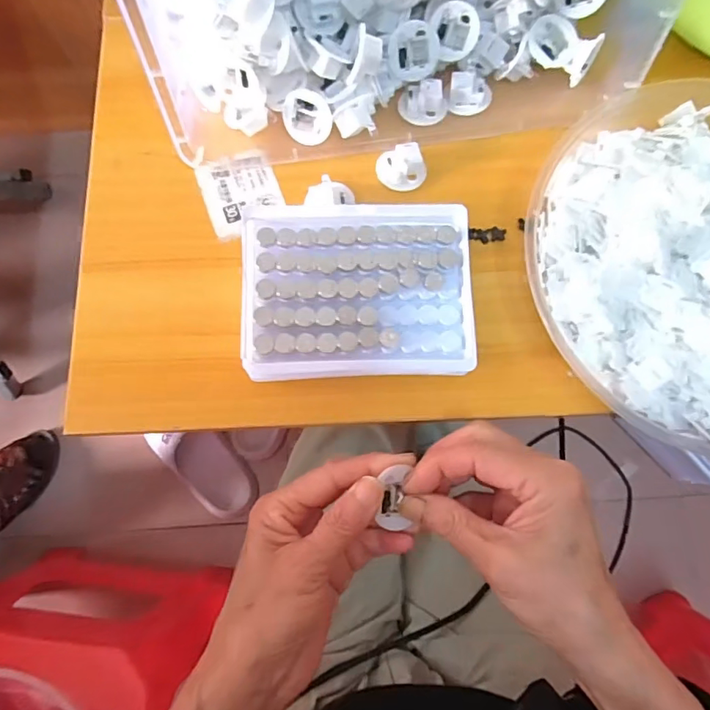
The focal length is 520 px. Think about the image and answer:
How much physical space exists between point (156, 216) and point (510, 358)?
0.251 metres

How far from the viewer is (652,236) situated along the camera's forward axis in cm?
30.7

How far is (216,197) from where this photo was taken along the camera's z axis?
339 millimetres

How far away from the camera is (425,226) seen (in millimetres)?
297

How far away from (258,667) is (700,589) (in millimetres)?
807

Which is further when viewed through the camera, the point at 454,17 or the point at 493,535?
the point at 454,17

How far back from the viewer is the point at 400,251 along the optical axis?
29.5 cm

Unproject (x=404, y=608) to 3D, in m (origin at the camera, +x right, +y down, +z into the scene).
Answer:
(0.042, 0.217, 0.440)

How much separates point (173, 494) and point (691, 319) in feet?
2.418

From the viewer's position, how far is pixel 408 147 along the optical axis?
13.22 inches

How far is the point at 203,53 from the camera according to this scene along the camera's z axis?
31.7cm

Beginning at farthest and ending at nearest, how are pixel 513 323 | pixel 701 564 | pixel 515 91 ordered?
pixel 701 564
pixel 515 91
pixel 513 323

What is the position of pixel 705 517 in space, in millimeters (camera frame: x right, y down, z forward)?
(530, 246, 779)

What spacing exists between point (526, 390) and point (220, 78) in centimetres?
27.3

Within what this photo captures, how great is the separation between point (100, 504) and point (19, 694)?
1.027 ft

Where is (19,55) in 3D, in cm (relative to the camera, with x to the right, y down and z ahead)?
(-53.7, -47.9, 82.4)

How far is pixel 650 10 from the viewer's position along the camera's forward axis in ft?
1.000

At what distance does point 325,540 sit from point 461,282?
0.160 metres

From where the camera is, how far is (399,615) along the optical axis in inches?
17.10

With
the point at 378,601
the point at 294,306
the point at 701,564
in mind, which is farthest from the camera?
the point at 701,564

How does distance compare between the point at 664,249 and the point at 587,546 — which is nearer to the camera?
the point at 587,546

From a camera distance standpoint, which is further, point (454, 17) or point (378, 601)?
point (378, 601)

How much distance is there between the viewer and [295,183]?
1.117ft
